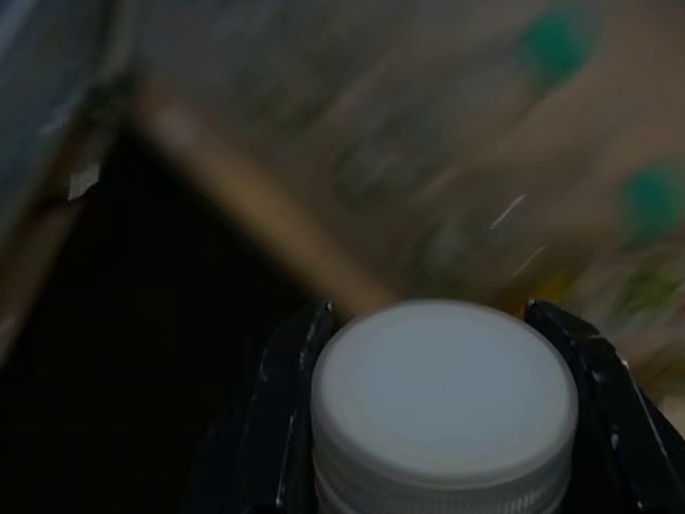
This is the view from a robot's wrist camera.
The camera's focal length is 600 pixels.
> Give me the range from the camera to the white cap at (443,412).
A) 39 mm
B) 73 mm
B
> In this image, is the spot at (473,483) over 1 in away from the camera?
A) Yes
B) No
A
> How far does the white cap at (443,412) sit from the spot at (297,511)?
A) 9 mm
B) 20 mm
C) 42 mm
B
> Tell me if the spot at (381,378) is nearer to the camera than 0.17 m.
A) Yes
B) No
A
